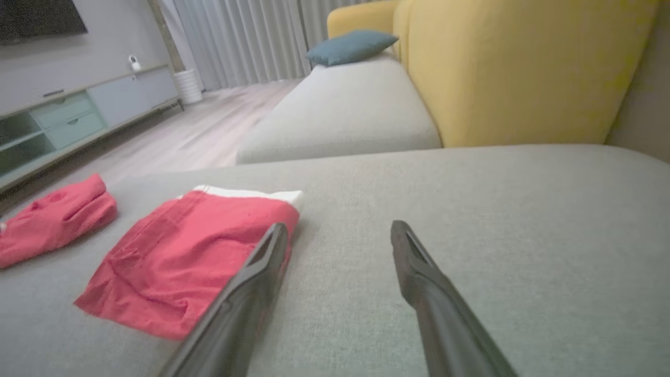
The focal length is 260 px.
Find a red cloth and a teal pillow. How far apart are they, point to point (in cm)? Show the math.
Red cloth: pixel (166, 270), depth ≈ 22.8 cm
Teal pillow: pixel (359, 45), depth ≈ 154.5 cm
Difference in the image plane ≈ 108.8 cm
Depth difference = 154.5 - 22.8 = 131.7 cm
Total distance = sqrt(difference in the image plane^2 + depth difference^2) = sqrt(108.8^2 + 131.7^2) = 170.8 cm
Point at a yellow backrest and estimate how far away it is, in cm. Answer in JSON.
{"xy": [520, 64], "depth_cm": 44.9}
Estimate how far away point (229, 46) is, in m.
3.487
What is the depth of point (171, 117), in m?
2.726
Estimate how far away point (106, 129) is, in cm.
205.4
